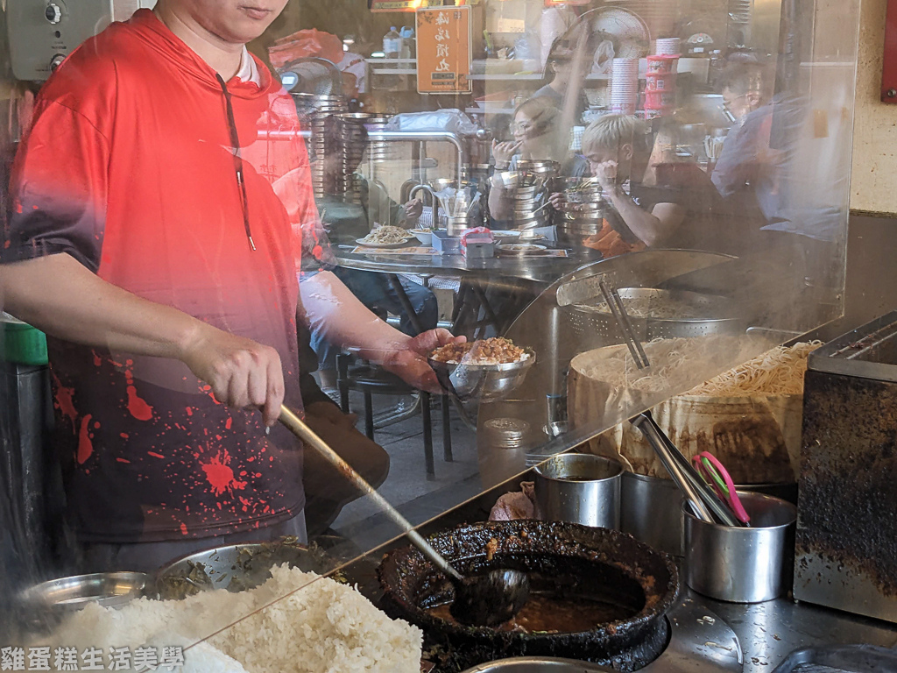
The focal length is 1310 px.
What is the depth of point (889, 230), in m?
2.110
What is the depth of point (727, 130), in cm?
178.6
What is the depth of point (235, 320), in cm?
113.2
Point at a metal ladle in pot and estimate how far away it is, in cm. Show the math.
Pixel: (469, 590)
Endpoints: (280, 414), (512, 617)
Span in the image = √((512 − 280)² + (617 − 414)²) = 308 px
Physical span ≈ 34.7 cm
Depth = focal length × physical span / span in the image = 1310 × 34.7 / 308 = 147.6 cm
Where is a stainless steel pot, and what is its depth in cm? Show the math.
Pixel: (661, 327)
Endpoints: (571, 318), (745, 318)
Span in the image = 745 − 571 = 174 px
Physical span ≈ 22.7 cm
Depth = focal length × physical span / span in the image = 1310 × 22.7 / 174 = 170.9 cm
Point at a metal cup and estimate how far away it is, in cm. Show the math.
Pixel: (743, 552)
Endpoints: (685, 580), (794, 527)
Span in the image = √((794 − 685)² + (580 − 527)²) = 121 px
Physical span ≈ 15.3 cm
Depth = focal length × physical span / span in the image = 1310 × 15.3 / 121 = 165.6 cm
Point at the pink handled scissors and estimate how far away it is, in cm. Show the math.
Pixel: (720, 483)
Endpoints: (699, 453), (748, 522)
Span in the image = √((748 − 699)² + (522 − 453)²) = 85 px
Physical span ≈ 11.1 cm
Depth = focal length × physical span / span in the image = 1310 × 11.1 / 85 = 171.1 cm
